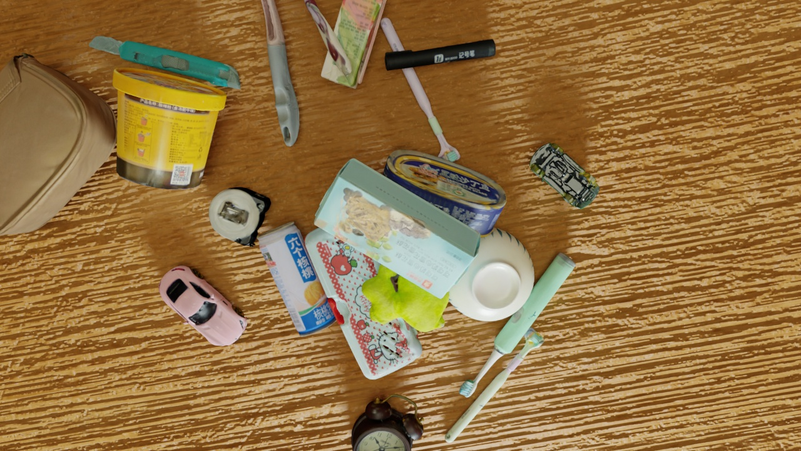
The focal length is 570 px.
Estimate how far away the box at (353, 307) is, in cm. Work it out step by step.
Opposite edges: (321, 229), (392, 373)
True size across the view ≈ 19.6 cm
Apparent size = √((392 − 321)² + (373 − 229)²) = 161 px
Depth = focal length × true size / apparent size = 570 × 19.6 / 161 = 69.4 cm
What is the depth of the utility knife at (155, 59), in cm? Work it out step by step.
Opposite edges: (93, 39), (240, 80)
True size across the view ≈ 18.3 cm
Apparent size = √((240 − 93)² + (80 − 39)²) = 153 px
Depth = focal length × true size / apparent size = 570 × 18.3 / 153 = 68.2 cm
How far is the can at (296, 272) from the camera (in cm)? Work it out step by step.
Opposite edges: (275, 228), (318, 330)
True size across the view ≈ 13.6 cm
Apparent size = √((318 − 275)² + (330 − 228)²) = 111 px
Depth = focal length × true size / apparent size = 570 × 13.6 / 111 = 69.8 cm
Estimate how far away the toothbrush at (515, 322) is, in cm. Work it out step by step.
Opposite edges: (569, 257), (465, 396)
True size across the view ≈ 22.2 cm
Apparent size = √((569 − 465)² + (396 − 257)²) = 174 px
Depth = focal length × true size / apparent size = 570 × 22.2 / 174 = 72.7 cm
